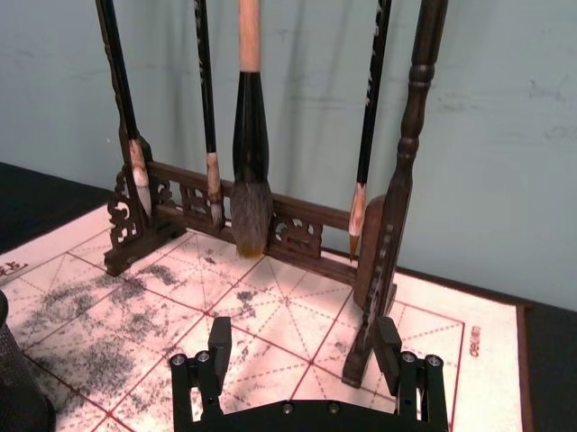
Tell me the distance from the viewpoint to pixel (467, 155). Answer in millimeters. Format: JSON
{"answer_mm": 313}

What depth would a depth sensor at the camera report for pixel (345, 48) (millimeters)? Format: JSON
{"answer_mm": 318}

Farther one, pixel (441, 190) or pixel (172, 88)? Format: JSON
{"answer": "pixel (172, 88)"}

